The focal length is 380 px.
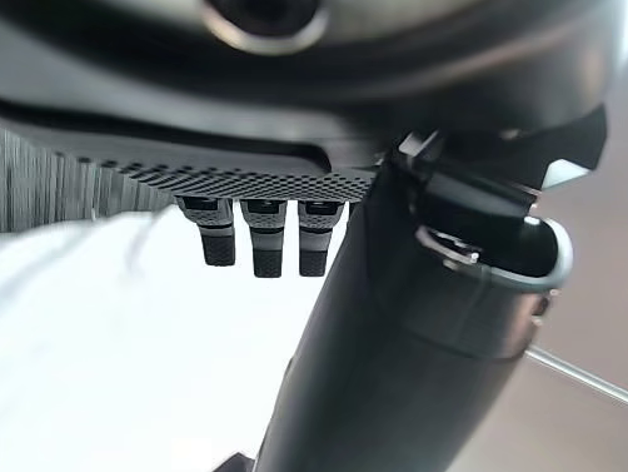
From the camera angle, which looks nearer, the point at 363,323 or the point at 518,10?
the point at 518,10

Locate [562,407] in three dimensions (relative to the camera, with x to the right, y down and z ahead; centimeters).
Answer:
(71.8, 49.6, 106.3)

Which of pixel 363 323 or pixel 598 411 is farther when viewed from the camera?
pixel 598 411

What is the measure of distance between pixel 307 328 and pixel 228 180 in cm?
3.5

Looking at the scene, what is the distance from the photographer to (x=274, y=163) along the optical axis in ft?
0.219

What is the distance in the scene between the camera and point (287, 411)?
0.263 feet

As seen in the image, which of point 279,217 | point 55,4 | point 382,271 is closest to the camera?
point 55,4

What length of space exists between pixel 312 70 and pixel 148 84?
0.068 feet

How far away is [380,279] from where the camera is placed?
63mm

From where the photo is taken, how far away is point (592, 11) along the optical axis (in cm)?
4.4

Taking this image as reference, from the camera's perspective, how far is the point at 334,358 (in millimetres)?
69

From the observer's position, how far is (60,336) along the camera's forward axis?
1.059 feet

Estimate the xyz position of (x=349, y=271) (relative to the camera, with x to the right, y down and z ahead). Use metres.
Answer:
(0.006, 0.006, 0.068)

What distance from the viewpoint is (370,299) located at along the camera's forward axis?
0.209ft

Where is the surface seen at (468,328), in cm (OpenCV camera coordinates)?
(2.5, 1.5, 5.9)

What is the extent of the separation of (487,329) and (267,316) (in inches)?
20.89

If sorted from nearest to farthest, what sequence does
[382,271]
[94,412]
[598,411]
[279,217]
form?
[382,271] → [279,217] → [94,412] → [598,411]

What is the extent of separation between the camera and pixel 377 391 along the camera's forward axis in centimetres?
6.6

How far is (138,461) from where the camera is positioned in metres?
0.336

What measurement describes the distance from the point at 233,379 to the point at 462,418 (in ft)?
1.504

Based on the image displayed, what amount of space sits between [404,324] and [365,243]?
15 millimetres

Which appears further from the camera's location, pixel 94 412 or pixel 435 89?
pixel 94 412
